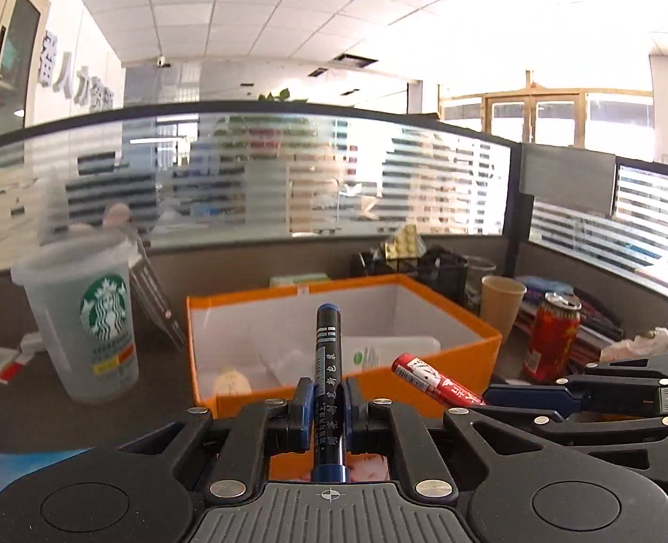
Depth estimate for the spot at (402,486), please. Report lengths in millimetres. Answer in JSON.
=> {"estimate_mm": 59}
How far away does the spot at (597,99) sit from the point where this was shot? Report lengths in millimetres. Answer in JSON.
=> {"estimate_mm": 2878}
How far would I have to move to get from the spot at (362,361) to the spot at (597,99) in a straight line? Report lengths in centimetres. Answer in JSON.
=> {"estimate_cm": 450.5}
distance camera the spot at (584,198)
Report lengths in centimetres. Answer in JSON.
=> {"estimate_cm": 54.5}
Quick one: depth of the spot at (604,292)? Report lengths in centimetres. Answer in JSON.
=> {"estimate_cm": 52.0}
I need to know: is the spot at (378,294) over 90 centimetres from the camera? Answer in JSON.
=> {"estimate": false}
